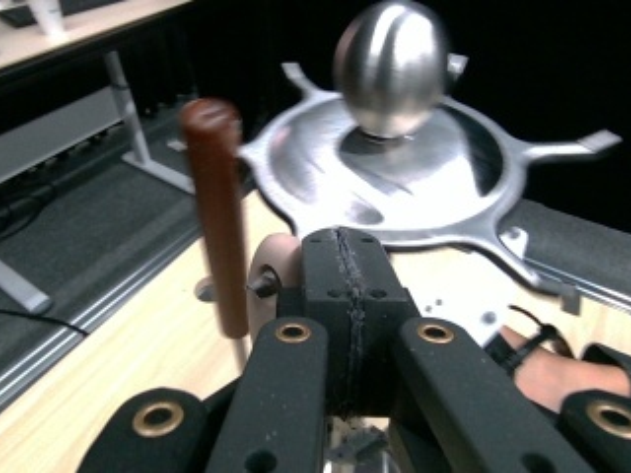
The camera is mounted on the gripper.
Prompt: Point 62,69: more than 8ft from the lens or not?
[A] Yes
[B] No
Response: [B]

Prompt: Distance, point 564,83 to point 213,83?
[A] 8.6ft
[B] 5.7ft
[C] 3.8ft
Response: [C]

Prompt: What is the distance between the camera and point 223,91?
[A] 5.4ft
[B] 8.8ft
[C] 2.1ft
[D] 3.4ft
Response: [A]

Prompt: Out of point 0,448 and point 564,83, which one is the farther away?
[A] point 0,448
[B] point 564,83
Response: [B]

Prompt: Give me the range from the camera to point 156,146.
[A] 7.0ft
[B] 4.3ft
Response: [A]

